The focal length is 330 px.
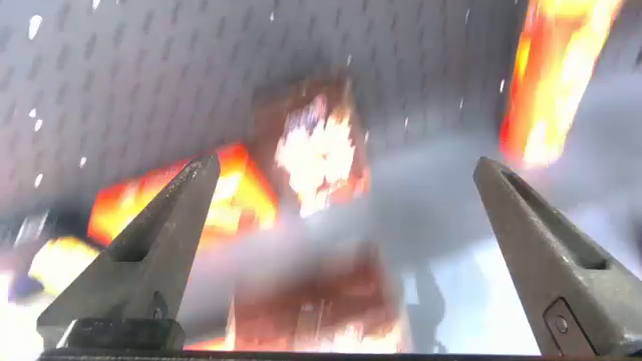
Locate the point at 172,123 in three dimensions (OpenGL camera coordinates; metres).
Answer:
(-0.154, 0.063, -0.337)

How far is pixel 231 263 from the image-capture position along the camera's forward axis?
38.6 centimetres

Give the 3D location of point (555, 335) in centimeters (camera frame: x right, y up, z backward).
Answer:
(5.4, -3.5, -7.7)

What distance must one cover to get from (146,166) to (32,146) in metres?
0.10

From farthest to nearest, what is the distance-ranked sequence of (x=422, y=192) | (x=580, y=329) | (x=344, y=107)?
1. (x=422, y=192)
2. (x=344, y=107)
3. (x=580, y=329)

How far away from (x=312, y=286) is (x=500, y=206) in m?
0.11

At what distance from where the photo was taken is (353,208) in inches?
15.44

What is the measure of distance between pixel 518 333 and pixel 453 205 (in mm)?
136

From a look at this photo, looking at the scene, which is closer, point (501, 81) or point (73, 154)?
point (73, 154)

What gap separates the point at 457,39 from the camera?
340 millimetres

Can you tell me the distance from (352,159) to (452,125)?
0.15 m

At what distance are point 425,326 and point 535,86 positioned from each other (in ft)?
0.79

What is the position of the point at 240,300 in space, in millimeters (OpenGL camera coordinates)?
(-47, -65, -187)

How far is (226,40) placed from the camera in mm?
290

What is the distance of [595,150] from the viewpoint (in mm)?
367

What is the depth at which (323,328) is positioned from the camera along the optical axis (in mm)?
166

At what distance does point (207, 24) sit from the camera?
0.908 feet

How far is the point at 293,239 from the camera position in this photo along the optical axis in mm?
385

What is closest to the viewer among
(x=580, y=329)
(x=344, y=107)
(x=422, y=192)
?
(x=580, y=329)

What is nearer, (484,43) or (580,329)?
(580,329)

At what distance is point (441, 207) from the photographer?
0.37 meters

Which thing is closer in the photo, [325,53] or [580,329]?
[580,329]

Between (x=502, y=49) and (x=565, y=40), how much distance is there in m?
0.09
